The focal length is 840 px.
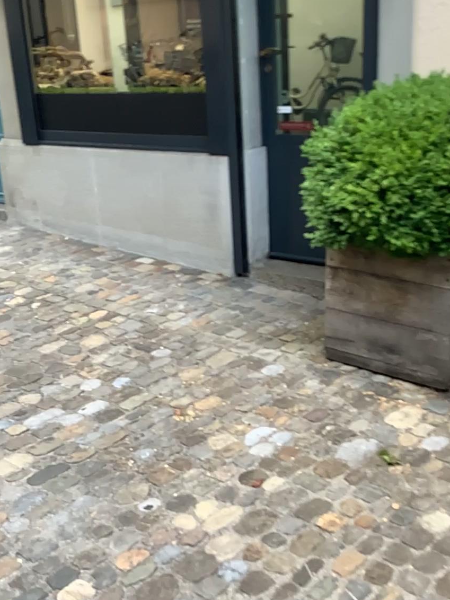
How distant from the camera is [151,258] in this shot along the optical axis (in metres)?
4.99

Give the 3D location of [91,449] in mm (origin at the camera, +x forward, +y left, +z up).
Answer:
(2933, 469, -527)

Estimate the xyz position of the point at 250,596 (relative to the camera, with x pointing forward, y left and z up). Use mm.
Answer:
(2174, -69, -785)

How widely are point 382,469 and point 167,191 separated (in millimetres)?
2570

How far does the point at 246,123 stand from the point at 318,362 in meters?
1.56

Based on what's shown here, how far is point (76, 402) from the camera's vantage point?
329 centimetres

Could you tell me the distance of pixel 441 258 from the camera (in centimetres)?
313

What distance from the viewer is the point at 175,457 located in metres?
2.86

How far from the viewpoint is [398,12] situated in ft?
12.2

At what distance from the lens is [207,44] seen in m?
4.49

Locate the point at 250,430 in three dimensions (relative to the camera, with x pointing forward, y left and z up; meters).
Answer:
(3.03, -0.09, -0.47)

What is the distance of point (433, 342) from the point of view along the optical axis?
10.6 ft

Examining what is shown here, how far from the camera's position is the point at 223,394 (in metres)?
3.31

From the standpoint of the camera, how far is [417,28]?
12.1ft

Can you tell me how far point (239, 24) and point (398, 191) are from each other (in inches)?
71.6

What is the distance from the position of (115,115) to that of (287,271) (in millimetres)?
1402
